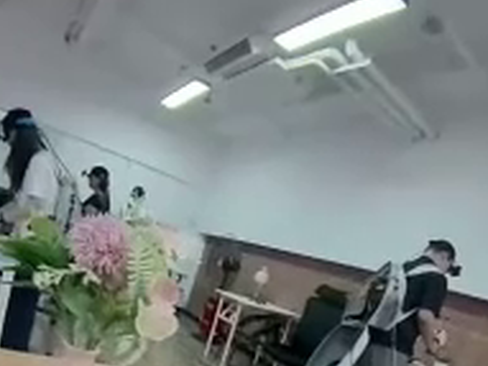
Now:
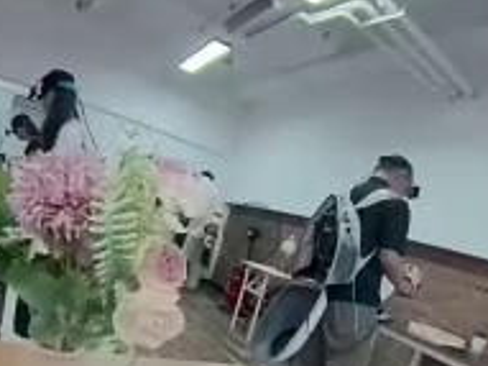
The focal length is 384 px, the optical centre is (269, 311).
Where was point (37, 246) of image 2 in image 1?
[89, 277]
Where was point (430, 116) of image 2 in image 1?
[394, 154]
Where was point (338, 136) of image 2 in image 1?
[309, 172]
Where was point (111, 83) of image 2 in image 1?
[94, 115]
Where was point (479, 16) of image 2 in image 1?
[440, 63]
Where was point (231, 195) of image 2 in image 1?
[205, 227]
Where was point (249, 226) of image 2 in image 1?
[225, 257]
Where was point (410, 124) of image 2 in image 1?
[375, 161]
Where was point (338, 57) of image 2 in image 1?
[310, 100]
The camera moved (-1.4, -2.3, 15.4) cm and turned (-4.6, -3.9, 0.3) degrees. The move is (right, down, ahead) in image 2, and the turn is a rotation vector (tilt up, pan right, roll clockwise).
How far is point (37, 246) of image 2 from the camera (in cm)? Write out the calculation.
Same point in image 1: (89, 277)
Lens distortion: too large to triangulate
Depth by eye ≈ 20.2 cm
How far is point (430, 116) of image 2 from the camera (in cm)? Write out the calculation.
Same point in image 1: (394, 154)
Lens distortion: too large to triangulate
Depth by eye ≈ 311.3 cm
